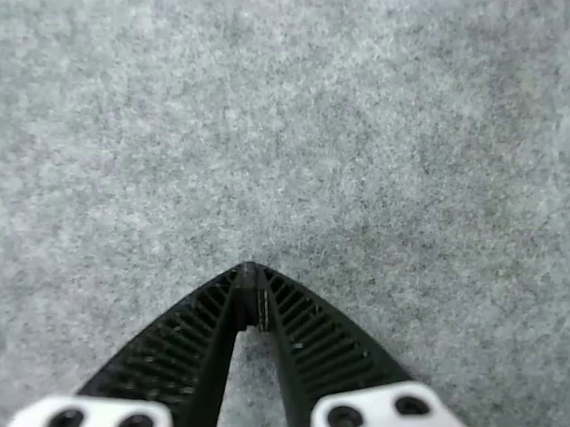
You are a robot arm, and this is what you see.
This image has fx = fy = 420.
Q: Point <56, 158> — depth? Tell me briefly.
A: Point <56, 158> lies at roughly 5.2 in from the camera.
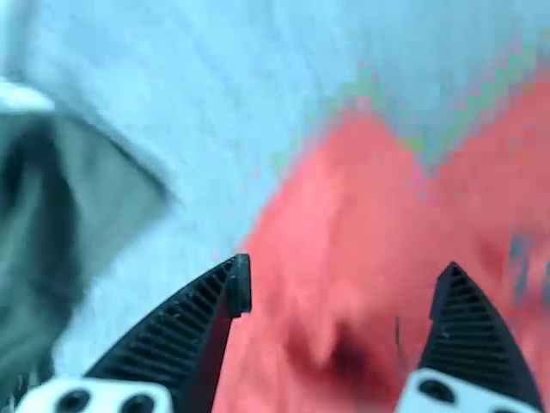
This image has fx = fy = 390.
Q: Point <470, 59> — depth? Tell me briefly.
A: Point <470, 59> lies at roughly 6.9 in from the camera.
